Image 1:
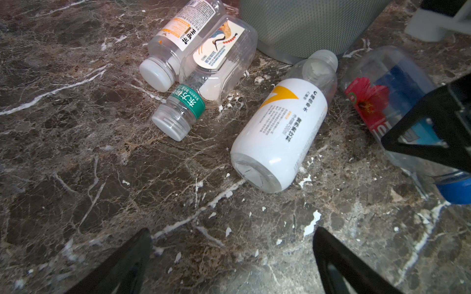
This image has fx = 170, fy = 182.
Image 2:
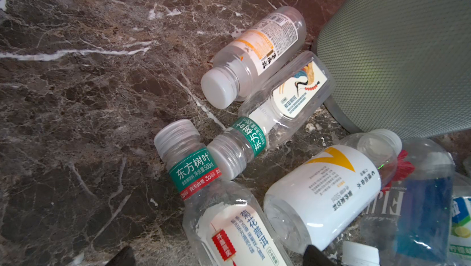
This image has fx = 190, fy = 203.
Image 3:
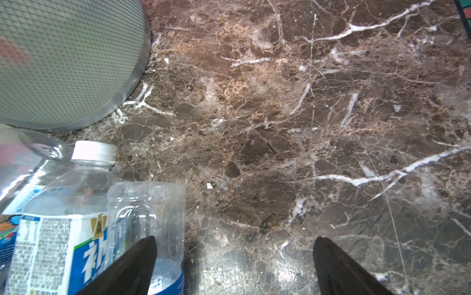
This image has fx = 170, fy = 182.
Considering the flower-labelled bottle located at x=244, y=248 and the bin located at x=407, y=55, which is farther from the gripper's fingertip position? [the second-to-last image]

The bin

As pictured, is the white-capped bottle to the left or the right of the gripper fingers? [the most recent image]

Left

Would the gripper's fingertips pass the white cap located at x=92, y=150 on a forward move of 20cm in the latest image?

Yes

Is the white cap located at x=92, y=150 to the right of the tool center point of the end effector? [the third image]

No

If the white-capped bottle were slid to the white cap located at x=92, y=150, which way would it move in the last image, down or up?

Up

